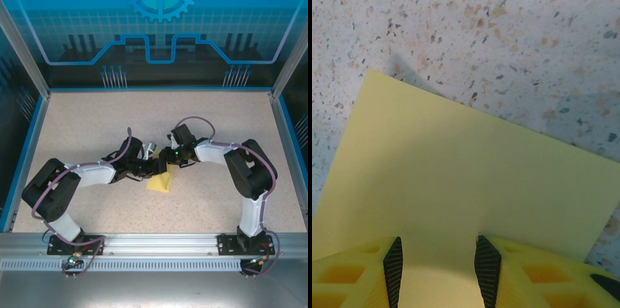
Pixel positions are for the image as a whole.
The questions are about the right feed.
<question>Which direction along the image's vertical axis must the gripper shift to point at the sheet at (469, 180)?</question>
<answer>Go up.</answer>
<question>how much further forward from the jaw tips to the sheet at (469, 180)</question>
<answer>The sheet at (469, 180) is 1.0 cm ahead.</answer>
<question>Is the sheet at (469, 180) left or right of the gripper, and by how much?</question>
<answer>Just about 1.0 cm to the right.</answer>
